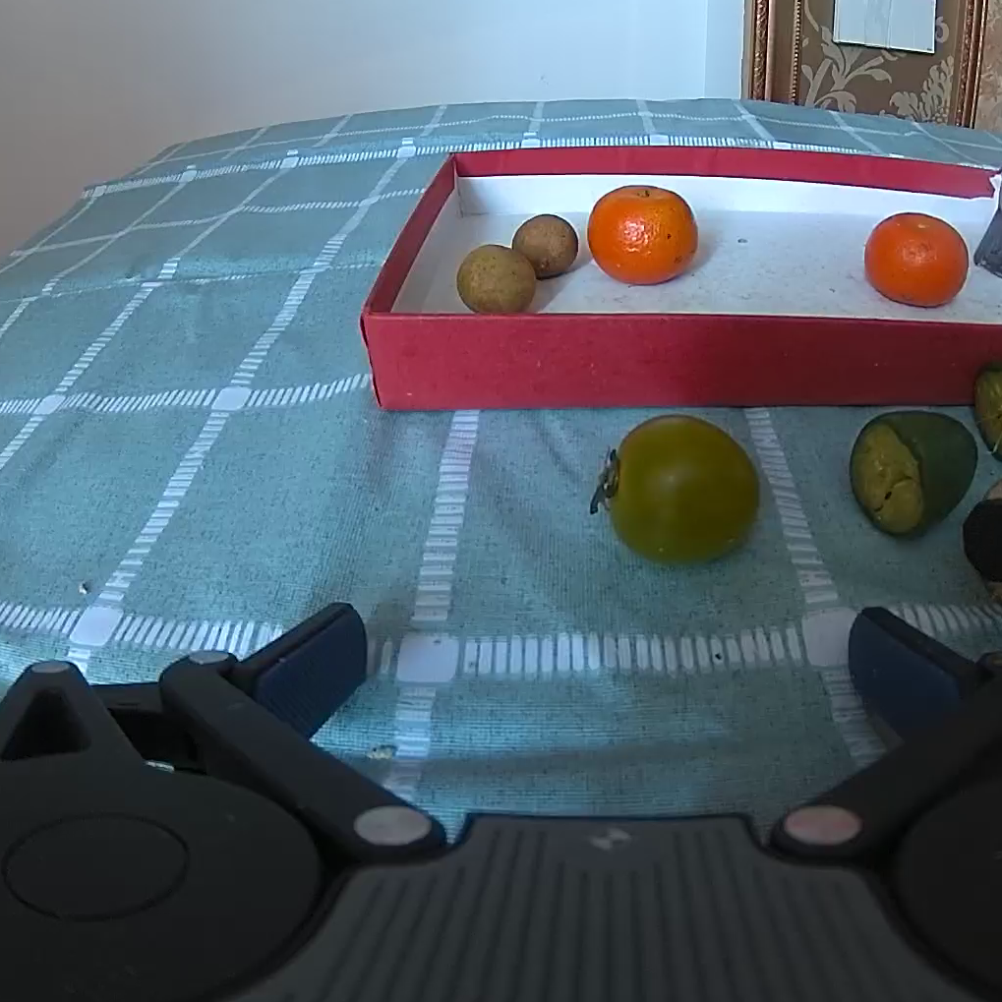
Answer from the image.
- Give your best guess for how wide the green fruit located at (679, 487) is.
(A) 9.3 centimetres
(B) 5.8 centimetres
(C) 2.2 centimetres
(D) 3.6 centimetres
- (D)
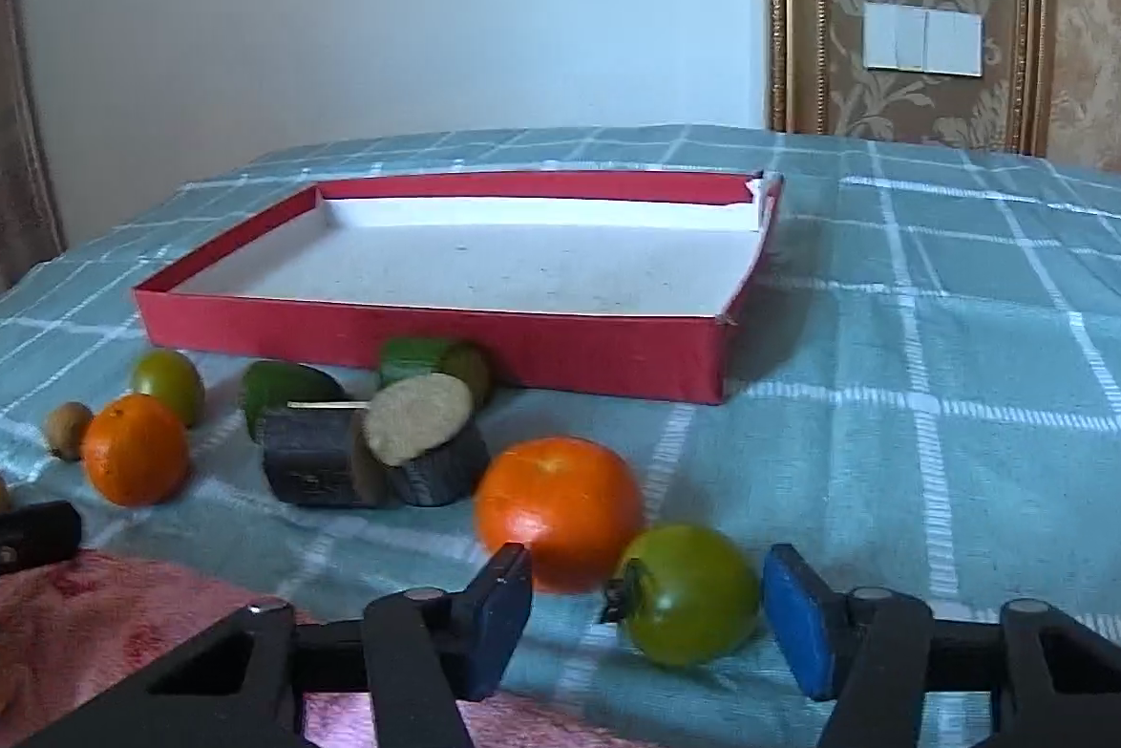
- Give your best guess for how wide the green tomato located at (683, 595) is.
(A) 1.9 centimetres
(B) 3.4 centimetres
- (B)
